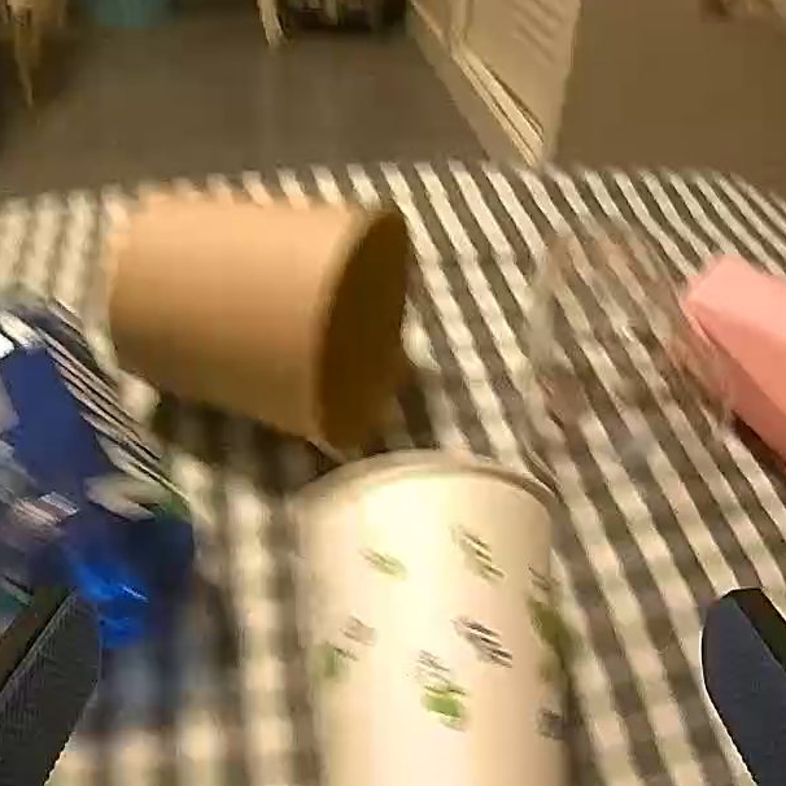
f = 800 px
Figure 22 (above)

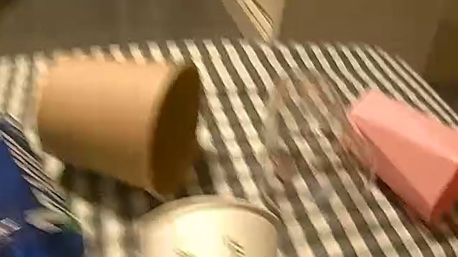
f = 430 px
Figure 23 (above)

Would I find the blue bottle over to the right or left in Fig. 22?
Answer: Left.
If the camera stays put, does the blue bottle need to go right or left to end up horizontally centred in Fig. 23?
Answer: Right.
